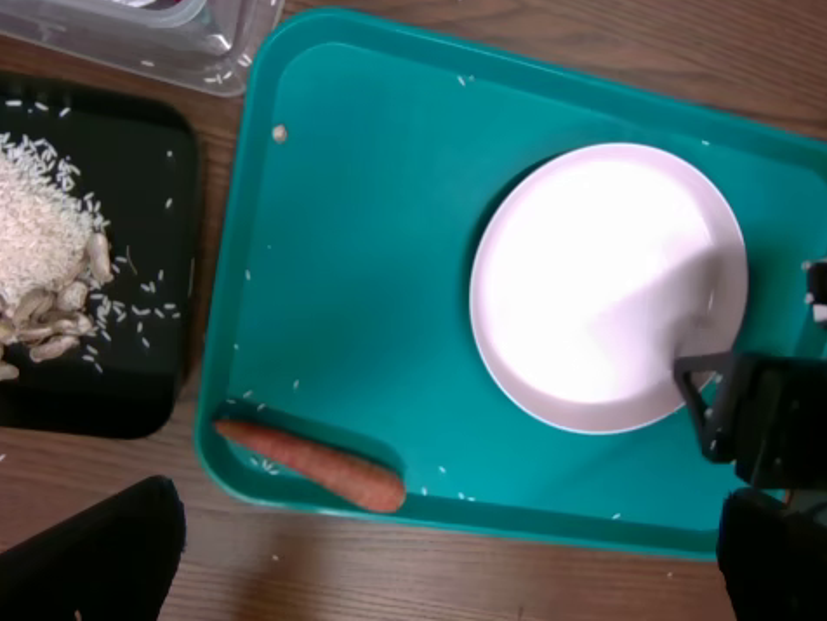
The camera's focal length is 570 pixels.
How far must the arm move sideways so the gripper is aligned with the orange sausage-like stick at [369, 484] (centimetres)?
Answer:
left 5.3 centimeters
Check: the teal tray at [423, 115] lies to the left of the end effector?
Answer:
yes
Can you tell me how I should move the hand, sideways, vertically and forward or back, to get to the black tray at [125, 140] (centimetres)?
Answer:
left 18.7 centimeters, then up 1.8 centimeters, then forward 25.9 centimeters
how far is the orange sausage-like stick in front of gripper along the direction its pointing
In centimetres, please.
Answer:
approx. 19.9 centimeters
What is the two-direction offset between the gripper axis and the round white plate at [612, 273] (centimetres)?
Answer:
right 10.5 centimeters, then down 7.1 centimeters
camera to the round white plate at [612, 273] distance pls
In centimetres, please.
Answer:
approx. 37.3 centimeters
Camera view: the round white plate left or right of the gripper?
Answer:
right
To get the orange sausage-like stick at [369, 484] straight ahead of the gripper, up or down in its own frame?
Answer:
down
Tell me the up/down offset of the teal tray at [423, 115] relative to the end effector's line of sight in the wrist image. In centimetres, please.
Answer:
up 2.7 centimeters
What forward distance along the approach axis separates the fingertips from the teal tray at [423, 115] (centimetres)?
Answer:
approx. 28.8 centimeters
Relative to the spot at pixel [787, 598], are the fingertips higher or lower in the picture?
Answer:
higher
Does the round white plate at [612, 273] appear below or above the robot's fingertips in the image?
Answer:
above
